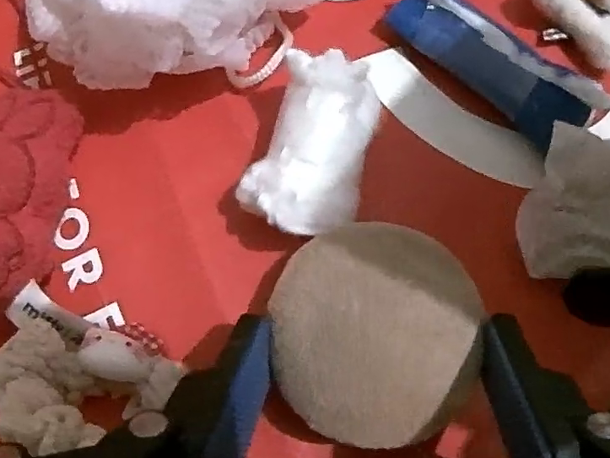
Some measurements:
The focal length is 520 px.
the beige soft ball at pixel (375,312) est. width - 1.8 in
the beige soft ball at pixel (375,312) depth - 4.5 in
